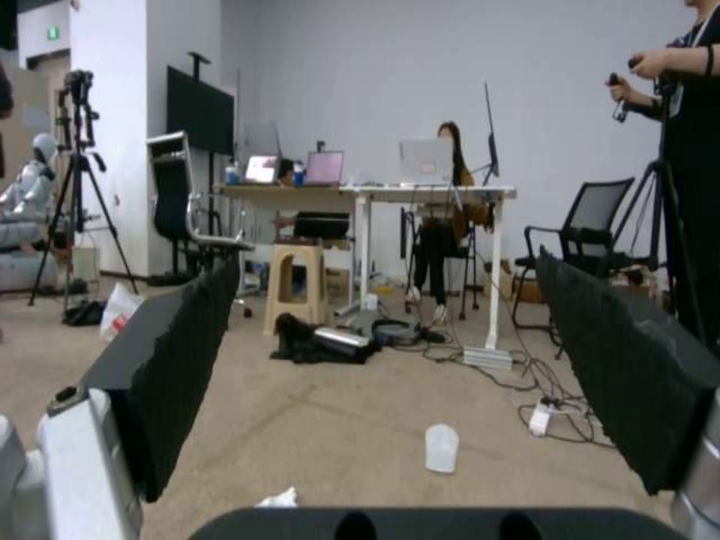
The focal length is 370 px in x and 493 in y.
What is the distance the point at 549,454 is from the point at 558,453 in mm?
37

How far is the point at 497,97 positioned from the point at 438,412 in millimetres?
3500

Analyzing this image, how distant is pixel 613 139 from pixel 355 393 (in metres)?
3.626

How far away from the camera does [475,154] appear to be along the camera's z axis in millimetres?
4203

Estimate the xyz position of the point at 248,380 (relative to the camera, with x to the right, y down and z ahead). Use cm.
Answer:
(-50.4, 36.4, 157.5)

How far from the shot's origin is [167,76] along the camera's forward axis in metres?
3.512

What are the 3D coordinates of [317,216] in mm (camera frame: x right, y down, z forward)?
(-458, -384, 3554)

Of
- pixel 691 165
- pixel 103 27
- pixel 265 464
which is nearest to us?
pixel 265 464

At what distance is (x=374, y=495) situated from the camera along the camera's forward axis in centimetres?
94.2

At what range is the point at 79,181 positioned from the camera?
2.493 m

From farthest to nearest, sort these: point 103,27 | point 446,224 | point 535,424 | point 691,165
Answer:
point 103,27, point 446,224, point 691,165, point 535,424

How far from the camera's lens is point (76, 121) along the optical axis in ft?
8.058

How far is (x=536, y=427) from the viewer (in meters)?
1.275

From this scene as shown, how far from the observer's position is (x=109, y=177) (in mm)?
3774

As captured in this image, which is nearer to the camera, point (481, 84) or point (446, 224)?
point (446, 224)

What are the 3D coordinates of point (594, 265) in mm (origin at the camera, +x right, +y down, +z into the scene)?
(1487, -17, 2363)

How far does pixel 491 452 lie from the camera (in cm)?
116.1

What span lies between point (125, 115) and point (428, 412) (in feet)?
12.701

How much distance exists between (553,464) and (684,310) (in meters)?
1.318

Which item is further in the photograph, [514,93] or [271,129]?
[271,129]

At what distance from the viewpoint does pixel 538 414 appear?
1328mm

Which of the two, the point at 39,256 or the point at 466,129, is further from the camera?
the point at 466,129

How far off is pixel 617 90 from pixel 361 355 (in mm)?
1700
